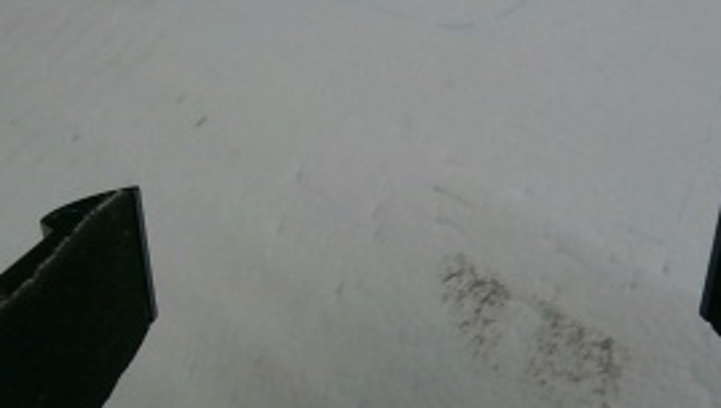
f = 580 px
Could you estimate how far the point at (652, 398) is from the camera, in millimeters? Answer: 138 mm or so.
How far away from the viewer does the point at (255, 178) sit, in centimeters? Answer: I'd say 18.2 cm.
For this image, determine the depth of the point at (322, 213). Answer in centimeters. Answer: The depth is 17.4 cm.
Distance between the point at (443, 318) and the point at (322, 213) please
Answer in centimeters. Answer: 4.7 cm
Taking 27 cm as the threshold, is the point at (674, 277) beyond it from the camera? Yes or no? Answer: no
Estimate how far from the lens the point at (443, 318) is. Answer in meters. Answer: 0.154 m.
